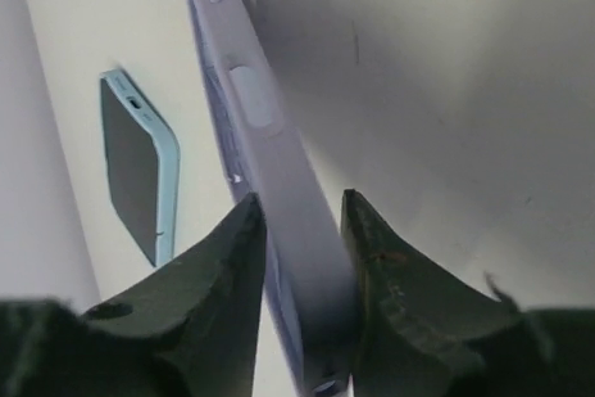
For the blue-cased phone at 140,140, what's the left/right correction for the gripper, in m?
left 0.099
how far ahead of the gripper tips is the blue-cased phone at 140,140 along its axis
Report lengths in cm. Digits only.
12.2
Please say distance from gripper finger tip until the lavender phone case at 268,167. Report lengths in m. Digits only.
0.033
